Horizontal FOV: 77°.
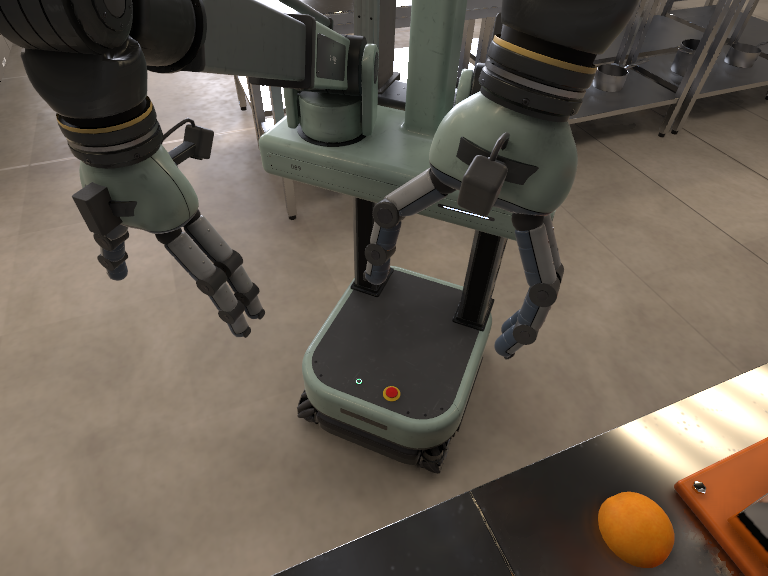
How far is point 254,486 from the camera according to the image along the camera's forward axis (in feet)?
4.58

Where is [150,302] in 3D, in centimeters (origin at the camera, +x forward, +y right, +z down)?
(187.6, -90.2, 5.6)

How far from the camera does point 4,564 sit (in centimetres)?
124.4

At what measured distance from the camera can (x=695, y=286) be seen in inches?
79.34

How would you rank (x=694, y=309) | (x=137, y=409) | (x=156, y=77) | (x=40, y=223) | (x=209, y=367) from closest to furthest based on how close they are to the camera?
(x=137, y=409) < (x=209, y=367) < (x=694, y=309) < (x=40, y=223) < (x=156, y=77)

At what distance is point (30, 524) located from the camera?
131.1cm

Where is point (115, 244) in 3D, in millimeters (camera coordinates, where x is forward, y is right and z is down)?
(427, -236, -38)

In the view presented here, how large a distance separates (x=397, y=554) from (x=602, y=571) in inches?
7.96

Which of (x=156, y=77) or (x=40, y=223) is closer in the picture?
(x=40, y=223)

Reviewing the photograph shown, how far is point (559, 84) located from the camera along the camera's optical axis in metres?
0.25

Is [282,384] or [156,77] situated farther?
[156,77]

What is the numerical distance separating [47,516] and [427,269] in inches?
58.73

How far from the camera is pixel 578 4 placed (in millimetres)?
233

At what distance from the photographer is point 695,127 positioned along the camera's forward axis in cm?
298.3

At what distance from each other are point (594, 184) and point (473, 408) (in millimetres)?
1540

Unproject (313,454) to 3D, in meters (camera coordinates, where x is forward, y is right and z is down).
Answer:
(1.469, -0.213, 0.504)

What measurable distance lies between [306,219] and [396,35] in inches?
97.02

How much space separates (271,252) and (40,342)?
0.89 metres

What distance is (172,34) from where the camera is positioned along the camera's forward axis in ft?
1.11

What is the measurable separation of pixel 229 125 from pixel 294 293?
4.760ft

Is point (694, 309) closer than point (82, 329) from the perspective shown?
No

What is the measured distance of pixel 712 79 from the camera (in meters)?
2.90

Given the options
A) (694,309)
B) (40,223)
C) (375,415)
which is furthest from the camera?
(40,223)
